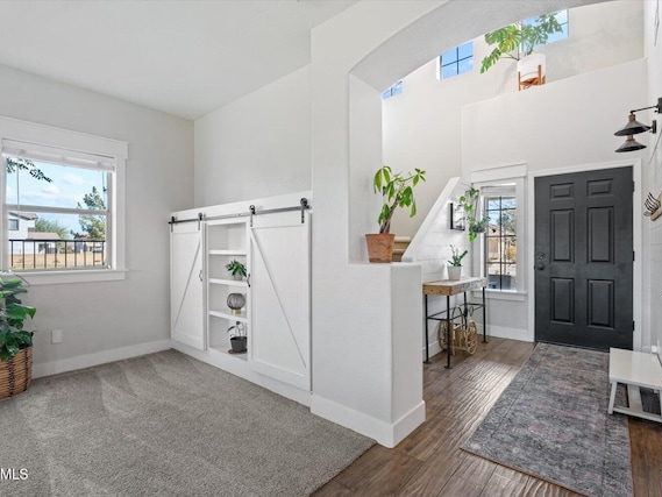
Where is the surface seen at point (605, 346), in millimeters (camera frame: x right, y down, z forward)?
(3111, 1111, 4206)

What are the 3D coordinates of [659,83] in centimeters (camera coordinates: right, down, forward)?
(266, -134, 302)

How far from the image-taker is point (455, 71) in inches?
222

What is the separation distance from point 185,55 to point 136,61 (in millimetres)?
480

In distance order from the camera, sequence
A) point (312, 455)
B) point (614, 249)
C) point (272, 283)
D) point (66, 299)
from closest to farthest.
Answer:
point (312, 455) < point (272, 283) < point (66, 299) < point (614, 249)

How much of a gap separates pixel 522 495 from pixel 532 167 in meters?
3.98

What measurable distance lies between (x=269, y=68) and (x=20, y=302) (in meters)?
3.06

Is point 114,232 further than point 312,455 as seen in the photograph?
Yes

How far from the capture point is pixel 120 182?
3.88 m

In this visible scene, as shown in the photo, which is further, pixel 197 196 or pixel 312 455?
pixel 197 196

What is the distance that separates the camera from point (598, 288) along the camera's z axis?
4243 millimetres

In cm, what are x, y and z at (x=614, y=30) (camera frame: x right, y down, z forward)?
(354, -272, 464)

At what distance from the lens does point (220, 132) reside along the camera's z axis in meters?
4.25

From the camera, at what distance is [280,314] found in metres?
2.89

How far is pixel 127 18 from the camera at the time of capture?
2.56 meters

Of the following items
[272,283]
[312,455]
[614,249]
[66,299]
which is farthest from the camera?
[614,249]

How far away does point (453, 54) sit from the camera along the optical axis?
18.7 feet

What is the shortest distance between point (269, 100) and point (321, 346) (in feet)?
8.52

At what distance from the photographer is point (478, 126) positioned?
5056mm

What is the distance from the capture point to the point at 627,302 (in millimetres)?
4062

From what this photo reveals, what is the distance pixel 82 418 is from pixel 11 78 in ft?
10.2

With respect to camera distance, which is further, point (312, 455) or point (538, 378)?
point (538, 378)

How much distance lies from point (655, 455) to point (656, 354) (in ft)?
4.81
